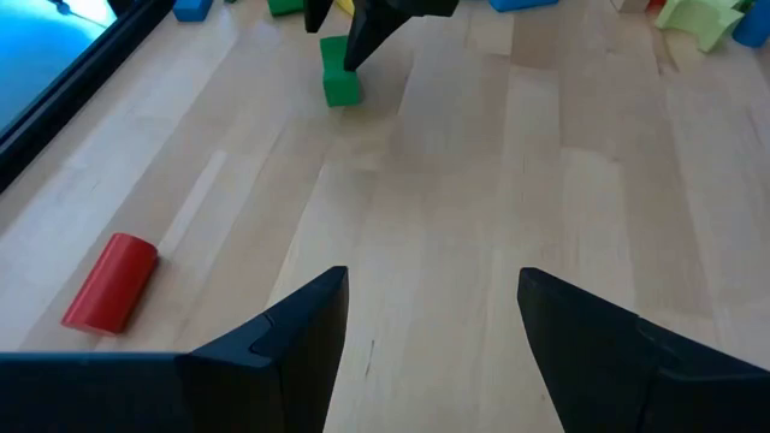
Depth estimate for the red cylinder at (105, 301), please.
22.9 cm, roughly.

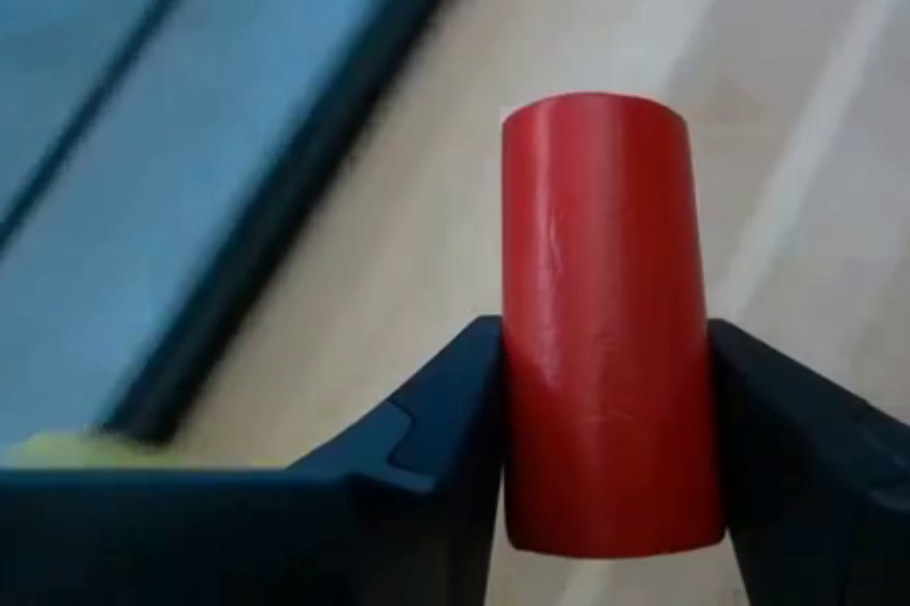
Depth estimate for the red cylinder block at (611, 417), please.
8.2 cm, roughly.

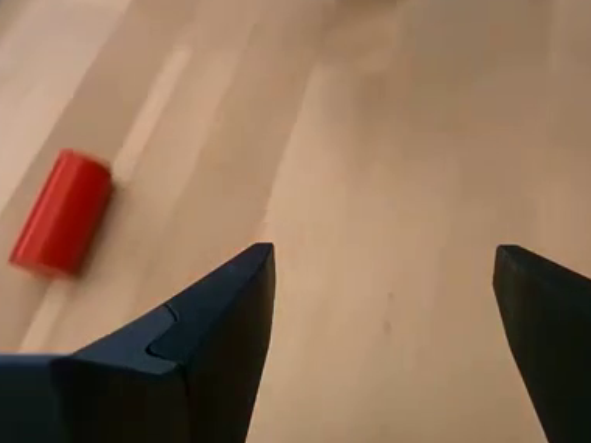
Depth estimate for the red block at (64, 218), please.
24.1 cm, roughly.

